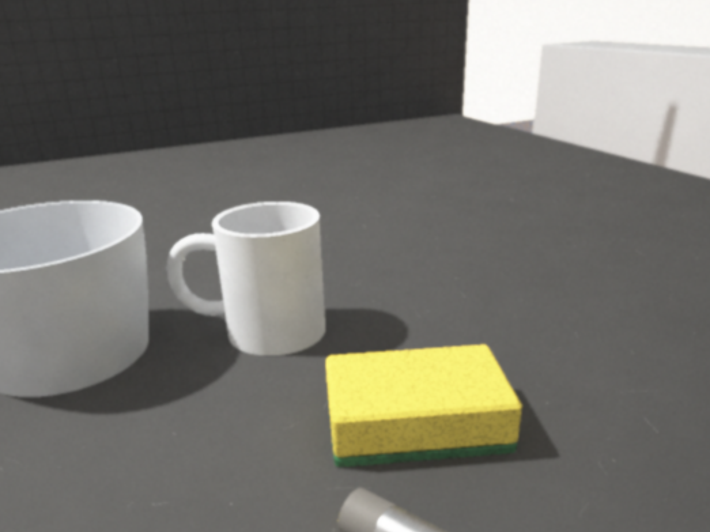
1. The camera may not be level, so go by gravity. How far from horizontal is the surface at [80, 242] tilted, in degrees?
84
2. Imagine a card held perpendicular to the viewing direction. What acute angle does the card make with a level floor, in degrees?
67
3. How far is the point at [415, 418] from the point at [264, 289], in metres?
0.142
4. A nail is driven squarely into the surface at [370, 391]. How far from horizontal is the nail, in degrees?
90
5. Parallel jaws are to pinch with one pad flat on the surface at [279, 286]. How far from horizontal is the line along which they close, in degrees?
0
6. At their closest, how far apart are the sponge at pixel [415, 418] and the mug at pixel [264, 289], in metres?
0.062
